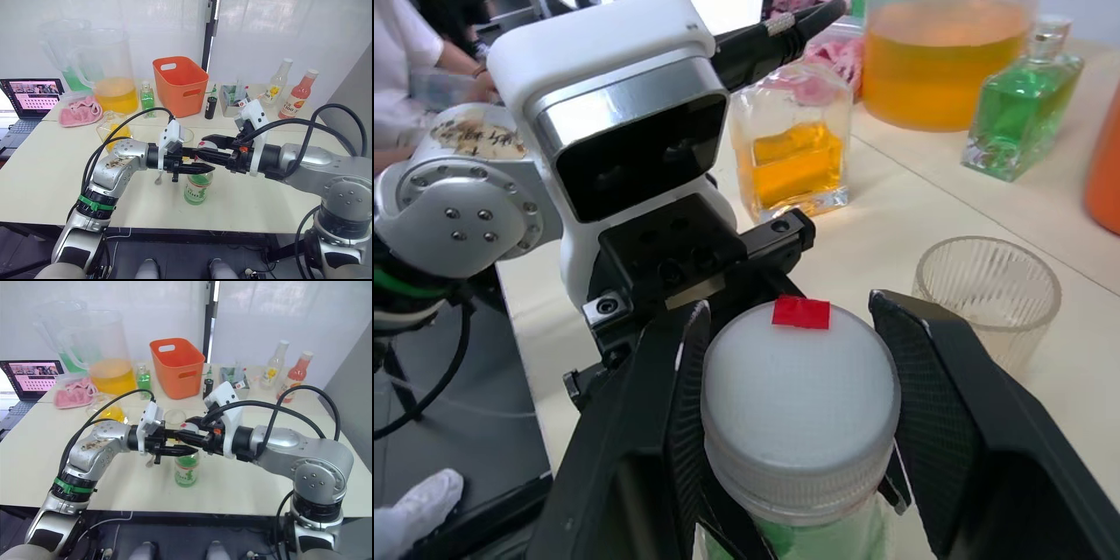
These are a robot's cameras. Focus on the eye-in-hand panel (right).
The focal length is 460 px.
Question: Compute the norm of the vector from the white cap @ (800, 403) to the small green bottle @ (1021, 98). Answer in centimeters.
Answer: 43.1 centimeters.

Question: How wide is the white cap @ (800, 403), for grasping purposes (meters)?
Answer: 0.034 meters.

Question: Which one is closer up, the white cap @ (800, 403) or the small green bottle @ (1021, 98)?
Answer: The white cap.

